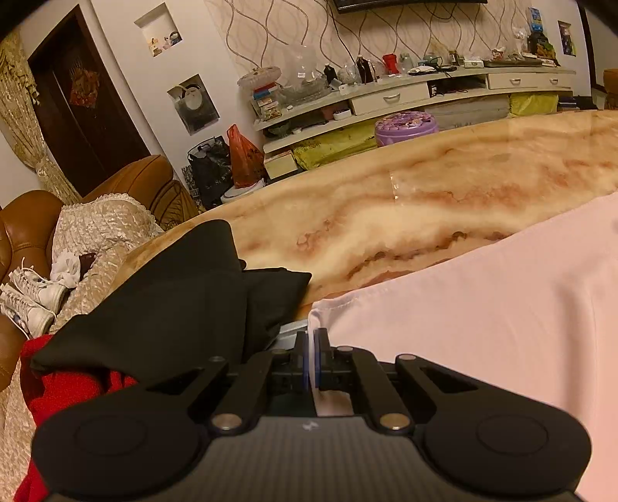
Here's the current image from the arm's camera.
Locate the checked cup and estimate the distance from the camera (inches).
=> not in view
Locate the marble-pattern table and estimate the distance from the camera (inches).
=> (443, 193), 11 in
